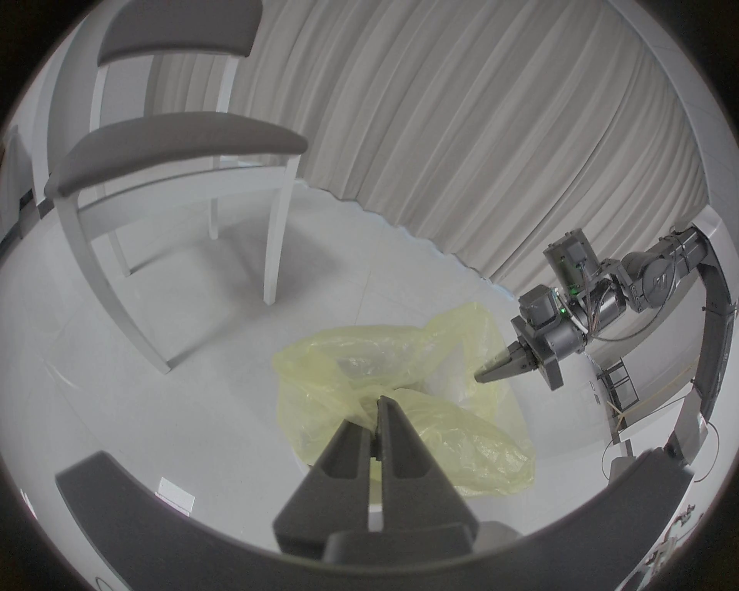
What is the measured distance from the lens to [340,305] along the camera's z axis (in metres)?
0.690

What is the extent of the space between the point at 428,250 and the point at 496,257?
49.9 cm

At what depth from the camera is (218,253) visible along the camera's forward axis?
605 mm

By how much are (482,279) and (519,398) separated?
909 mm

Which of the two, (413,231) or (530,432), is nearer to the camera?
(530,432)

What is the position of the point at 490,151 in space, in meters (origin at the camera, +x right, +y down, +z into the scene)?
(0.693, -0.829, 0.885)

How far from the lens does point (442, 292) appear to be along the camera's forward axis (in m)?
1.029

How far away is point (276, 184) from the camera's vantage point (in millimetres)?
311

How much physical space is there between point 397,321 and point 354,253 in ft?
1.270

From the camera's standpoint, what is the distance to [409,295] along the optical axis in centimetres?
88.9

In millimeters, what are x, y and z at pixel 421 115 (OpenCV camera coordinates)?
(285, -978, 843)

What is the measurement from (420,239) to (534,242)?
815 mm

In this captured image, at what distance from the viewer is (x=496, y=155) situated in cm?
88.6

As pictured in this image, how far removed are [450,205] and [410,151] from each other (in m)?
0.407

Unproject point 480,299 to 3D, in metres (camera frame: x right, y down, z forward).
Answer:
(0.704, 0.022, 1.168)

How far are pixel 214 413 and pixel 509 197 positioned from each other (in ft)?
5.363

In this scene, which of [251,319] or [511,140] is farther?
[511,140]

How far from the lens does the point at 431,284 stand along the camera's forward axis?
102.8cm

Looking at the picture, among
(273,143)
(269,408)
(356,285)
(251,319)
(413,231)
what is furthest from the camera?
(413,231)

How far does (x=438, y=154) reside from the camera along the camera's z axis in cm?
95.4

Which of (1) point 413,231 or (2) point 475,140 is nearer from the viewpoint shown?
(2) point 475,140

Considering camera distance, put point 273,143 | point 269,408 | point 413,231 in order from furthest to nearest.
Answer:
point 413,231, point 269,408, point 273,143

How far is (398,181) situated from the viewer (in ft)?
3.647
